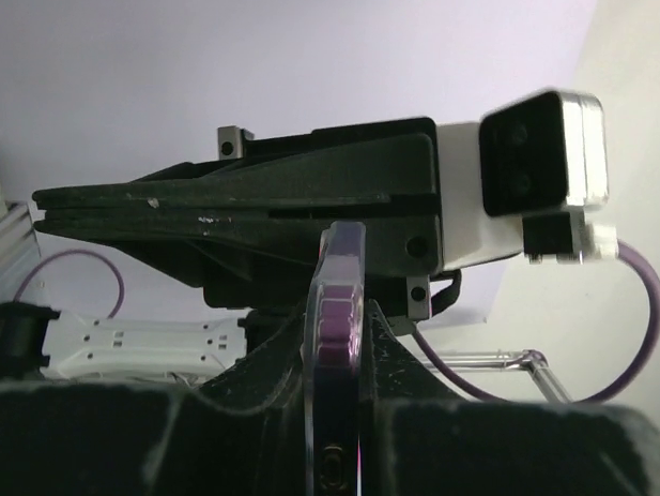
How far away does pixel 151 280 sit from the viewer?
31.83 inches

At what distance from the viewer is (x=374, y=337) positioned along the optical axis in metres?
0.104

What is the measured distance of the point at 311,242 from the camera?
0.159 m

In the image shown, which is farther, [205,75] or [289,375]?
[205,75]

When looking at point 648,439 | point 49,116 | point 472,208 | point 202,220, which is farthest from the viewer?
point 49,116

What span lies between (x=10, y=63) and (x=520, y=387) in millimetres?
1201

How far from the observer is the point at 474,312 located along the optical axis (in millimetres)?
1028

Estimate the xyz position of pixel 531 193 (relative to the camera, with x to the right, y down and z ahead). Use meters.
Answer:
(0.074, -0.020, 0.164)

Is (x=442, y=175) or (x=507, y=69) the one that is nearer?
(x=442, y=175)

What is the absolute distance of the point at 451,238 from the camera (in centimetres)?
18.2

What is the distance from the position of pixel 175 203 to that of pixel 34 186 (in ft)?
2.287

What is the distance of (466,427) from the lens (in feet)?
0.106

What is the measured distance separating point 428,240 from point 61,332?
18.21 inches

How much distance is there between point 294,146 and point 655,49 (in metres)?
0.882

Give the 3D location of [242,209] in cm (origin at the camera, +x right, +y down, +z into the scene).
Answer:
(-2.8, -1.3, 15.4)

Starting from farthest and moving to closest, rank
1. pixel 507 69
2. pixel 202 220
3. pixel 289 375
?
pixel 507 69 → pixel 202 220 → pixel 289 375

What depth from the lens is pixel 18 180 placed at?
0.709 meters

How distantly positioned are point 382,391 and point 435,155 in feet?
0.398

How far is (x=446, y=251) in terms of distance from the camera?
0.596 feet

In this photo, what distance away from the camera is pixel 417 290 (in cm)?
18.7

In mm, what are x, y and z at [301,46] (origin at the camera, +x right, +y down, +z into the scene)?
(-40, -285, 658)

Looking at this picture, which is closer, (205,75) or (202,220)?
(202,220)

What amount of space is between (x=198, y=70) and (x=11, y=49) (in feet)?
0.762
